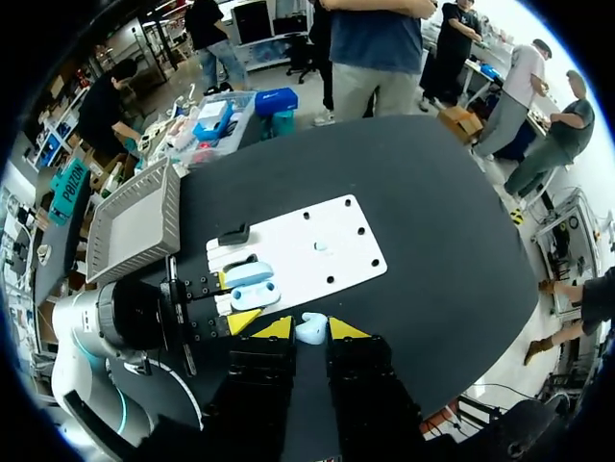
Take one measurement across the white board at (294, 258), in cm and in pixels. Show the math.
Actual size ~ 15.8 cm
Edges: (280, 215), (309, 300)
Apparent size = sqrt((309 - 280)**2 + (300 - 215)**2) = 90 px
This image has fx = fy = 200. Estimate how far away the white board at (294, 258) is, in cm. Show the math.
Distance from the camera = focal length * actual size / apparent size = 200 * 15.8 / 90 = 35.1 cm
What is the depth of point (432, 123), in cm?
48.1
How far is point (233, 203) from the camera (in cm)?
39.4
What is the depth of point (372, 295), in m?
0.319
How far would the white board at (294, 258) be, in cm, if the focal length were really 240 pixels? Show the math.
Distance from the camera = focal length * actual size / apparent size = 240 * 15.8 / 90 = 42.1 cm
